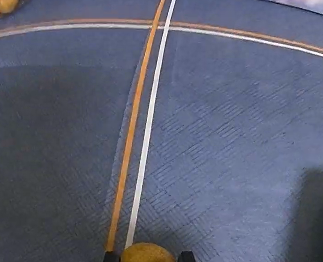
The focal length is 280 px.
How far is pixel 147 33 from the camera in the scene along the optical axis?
8.27 inches

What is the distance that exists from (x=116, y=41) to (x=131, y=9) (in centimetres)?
4.8

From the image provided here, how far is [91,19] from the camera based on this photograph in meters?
0.227

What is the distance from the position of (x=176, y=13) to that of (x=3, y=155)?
17.4 centimetres

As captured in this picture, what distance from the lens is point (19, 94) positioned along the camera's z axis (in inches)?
7.32

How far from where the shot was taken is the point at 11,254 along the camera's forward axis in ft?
0.420

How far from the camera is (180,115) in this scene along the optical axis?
0.548ft

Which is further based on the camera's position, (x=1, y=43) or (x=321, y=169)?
(x=1, y=43)

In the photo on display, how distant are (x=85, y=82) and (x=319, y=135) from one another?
0.515 ft

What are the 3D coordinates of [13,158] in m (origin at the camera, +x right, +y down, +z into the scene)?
(-0.093, 0.014, 0.159)

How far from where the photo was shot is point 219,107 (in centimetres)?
16.9

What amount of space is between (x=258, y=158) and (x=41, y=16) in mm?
230

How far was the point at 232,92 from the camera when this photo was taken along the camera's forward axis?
0.575 feet

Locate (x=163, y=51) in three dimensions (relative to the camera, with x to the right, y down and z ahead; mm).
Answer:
(1, -58, 198)

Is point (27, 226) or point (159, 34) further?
point (159, 34)

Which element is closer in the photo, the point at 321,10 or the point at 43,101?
the point at 43,101

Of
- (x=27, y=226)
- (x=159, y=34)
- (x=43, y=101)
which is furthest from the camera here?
(x=159, y=34)

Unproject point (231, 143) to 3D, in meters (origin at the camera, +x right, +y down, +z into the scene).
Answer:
(0.040, 0.007, 0.156)

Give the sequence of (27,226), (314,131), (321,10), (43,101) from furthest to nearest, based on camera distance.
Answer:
(321,10)
(43,101)
(314,131)
(27,226)

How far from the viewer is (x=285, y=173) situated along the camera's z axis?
5.75 inches

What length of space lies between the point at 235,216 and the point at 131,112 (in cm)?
8.6

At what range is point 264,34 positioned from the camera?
0.209 m

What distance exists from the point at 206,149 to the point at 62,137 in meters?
0.086
